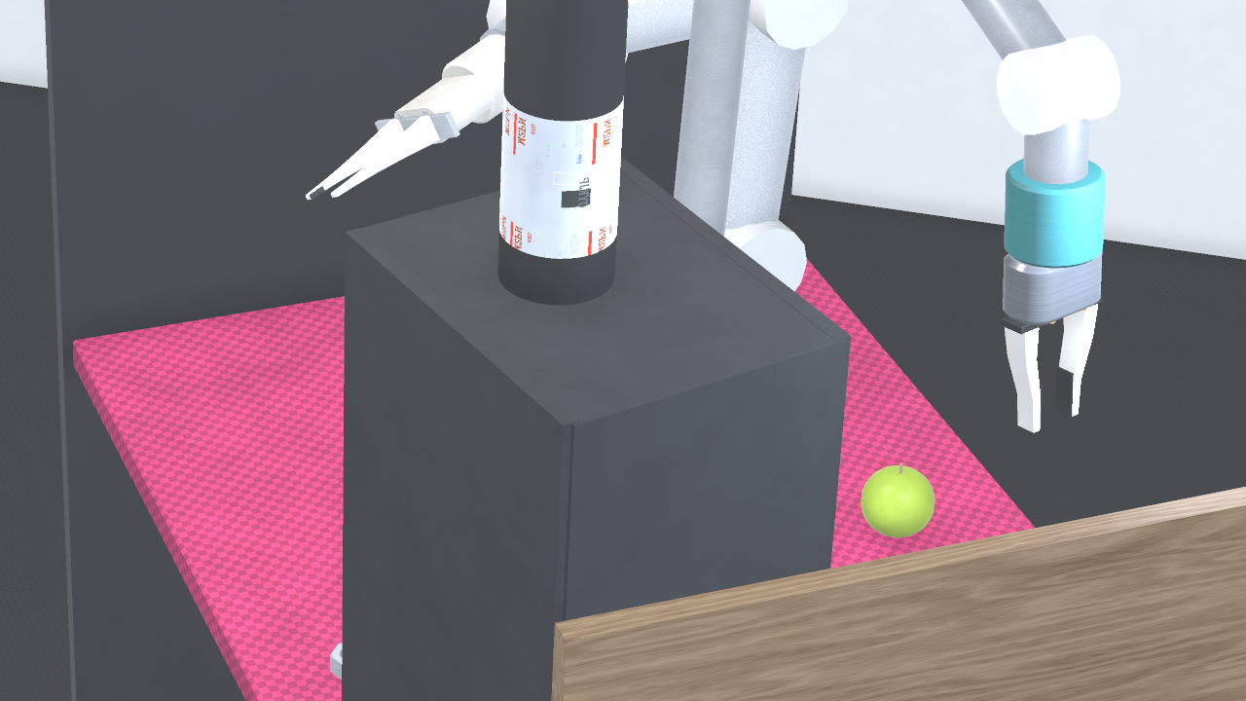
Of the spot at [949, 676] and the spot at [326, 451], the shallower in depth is the spot at [949, 676].
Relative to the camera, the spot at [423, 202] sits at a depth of twelve feet.
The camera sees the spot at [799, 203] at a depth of nineteen feet.
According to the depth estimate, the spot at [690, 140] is eleven feet from the camera.
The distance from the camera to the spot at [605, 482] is nine feet.
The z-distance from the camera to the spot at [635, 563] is nine feet.
